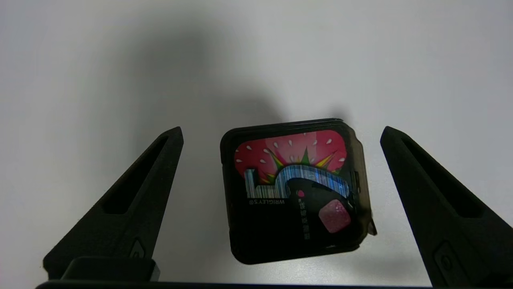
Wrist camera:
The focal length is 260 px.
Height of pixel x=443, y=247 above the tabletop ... 9.2 centimeters
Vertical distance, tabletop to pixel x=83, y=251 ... 10.1 centimeters
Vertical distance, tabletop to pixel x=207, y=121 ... 0.0 centimeters
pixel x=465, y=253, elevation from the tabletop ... 10.1 centimeters
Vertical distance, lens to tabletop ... 16.5 centimeters
